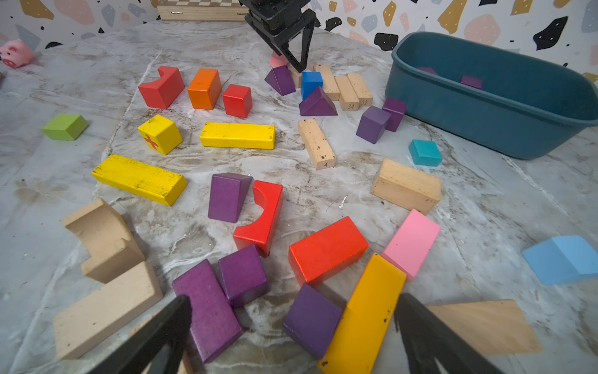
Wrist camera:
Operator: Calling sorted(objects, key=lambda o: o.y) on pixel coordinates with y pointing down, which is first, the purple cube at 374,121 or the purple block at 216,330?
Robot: the purple cube
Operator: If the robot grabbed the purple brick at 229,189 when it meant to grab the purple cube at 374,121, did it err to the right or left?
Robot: left
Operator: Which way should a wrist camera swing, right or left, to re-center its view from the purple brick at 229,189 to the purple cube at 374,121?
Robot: right
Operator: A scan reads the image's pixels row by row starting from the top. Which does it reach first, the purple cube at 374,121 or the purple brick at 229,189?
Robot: the purple cube
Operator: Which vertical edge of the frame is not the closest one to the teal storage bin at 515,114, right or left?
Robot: left
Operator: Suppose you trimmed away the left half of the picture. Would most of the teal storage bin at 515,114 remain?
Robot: yes
